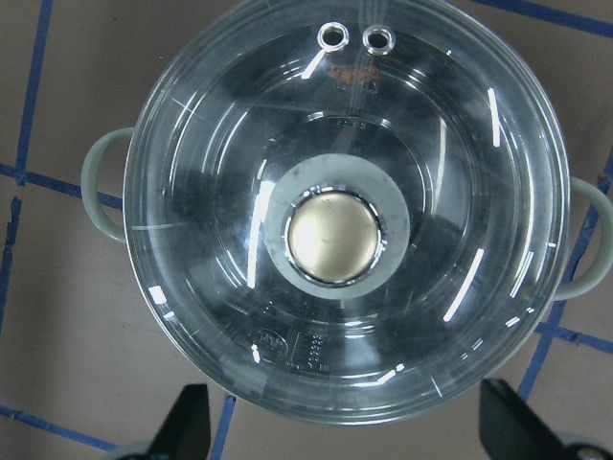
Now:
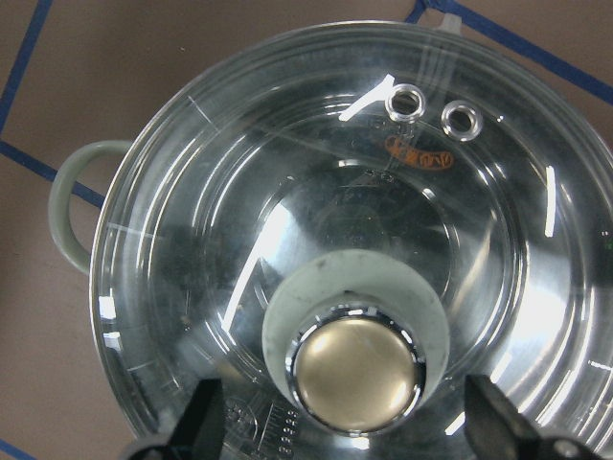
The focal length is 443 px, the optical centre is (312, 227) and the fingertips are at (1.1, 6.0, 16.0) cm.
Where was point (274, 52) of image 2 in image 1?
[228, 25]
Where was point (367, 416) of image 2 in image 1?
[349, 268]
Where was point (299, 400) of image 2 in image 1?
[297, 267]
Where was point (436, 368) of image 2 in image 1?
[401, 233]
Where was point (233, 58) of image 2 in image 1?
[198, 38]
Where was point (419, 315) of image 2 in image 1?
[378, 193]
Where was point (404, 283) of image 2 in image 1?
[361, 171]
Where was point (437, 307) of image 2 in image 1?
[392, 185]
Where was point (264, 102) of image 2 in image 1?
[234, 71]
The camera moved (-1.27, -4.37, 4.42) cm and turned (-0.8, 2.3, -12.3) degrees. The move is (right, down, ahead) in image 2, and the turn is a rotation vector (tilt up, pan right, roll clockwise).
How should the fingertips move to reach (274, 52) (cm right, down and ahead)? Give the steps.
Match in image 1: (228, 25)
Lens distortion: small
Without the rotation = (228, 25) rotated by (0.8, -2.3, 12.3) degrees = (255, 1)
Shift in y = 1 - 52 = -51 px
Pixels from centre = 1 - 227 = -226 px
Depth = (focal length · move down - pixels from centre · move ahead) / shift = (443 · (-4.37) - (-226) · 4.42) / (-51) = (-1935.91 - (-998.92)) / (-51) = -936.99 / (-51) = 18.4 cm
Right of the camera = (x - centre x) · depth / focal length = (274 - 312) · 18.4 / 443 = -1.6 cm
Down from the camera = (y - centre y) · depth / focal length = (52 - 227) · 18.4 / 443 = -7.3 cm
Offset = (right, down, depth) - fingertips = (-1.6, -7.3, 18.4) - (1.1, 6.0, 16.0) = (-2.7, -13.3, 2.4) cm
Between the fingers? no
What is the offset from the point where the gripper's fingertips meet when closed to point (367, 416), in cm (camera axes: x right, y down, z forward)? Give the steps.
Match in image 1: (349, 268)
Lens distortion: small
Without the rotation = (349, 268) rotated by (0.8, -2.3, 12.3) degrees = (322, 267)
Shift in y = 267 - 416 = -149 px
Pixels from centre = 267 - 227 = 40 px
Depth = (focal length · move down - pixels from centre · move ahead) / shift = (443 · (-4.37) - 40 · 4.42) / (-149) = (-1935.91 - 176.8) / (-149) = -2112.71 / (-149) = 14.2 cm
Right of the camera = (x - centre x) · depth / focal length = (367 - 312) · 14.2 / 443 = 1.8 cm
Down from the camera = (y - centre y) · depth / focal length = (416 - 227) · 14.2 / 443 = 6.1 cm
Offset = (right, down, depth) - fingertips = (1.8, 6.1, 14.2) - (1.1, 6.0, 16.0) = (0.7, 0.1, -1.8) cm
Between the fingers? yes
